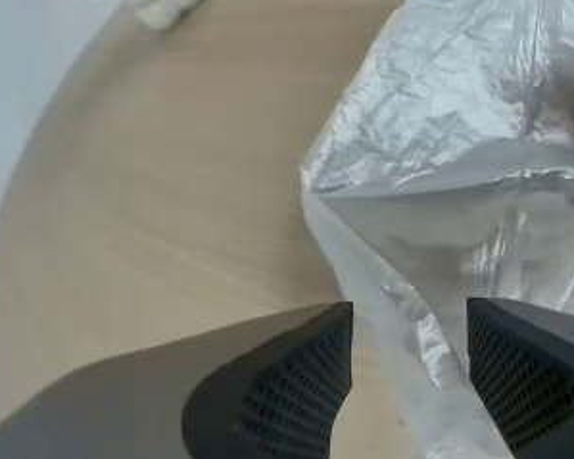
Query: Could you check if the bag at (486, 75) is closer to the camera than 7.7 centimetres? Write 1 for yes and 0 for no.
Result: 0
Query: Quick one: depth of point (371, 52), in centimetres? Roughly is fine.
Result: About 18 centimetres
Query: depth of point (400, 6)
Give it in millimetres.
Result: About 180 millimetres
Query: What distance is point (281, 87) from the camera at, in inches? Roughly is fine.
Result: About 8 inches
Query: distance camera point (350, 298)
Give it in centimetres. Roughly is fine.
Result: About 15 centimetres
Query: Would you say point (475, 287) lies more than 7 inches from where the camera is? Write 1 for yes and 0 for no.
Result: 0
